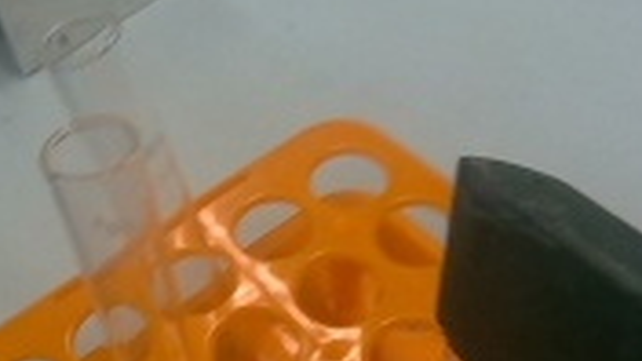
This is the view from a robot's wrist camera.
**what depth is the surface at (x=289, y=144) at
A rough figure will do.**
20 cm.

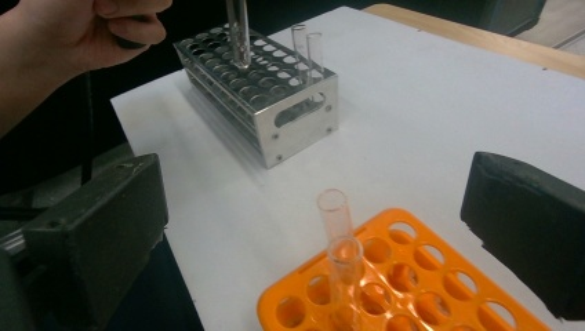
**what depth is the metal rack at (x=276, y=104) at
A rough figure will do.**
29 cm.

